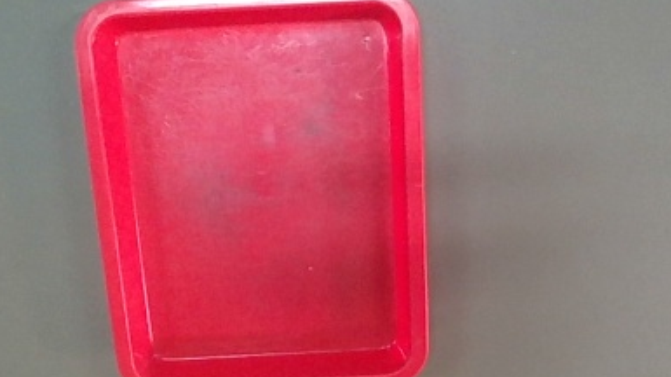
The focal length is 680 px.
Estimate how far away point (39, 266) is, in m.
0.580
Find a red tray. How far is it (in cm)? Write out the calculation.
Position in the image: (255, 121)
Edge pixels: (97, 201), (423, 184)
Size in the image = √((423 - 97)² + (201 - 184)²) = 326 px
Actual size ≈ 26.2 cm
Distance from the camera = focal length · actual size / size in the image = 680 · 26.2 / 326 = 54.7 cm
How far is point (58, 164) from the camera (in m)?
0.562
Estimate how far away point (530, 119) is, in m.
0.559
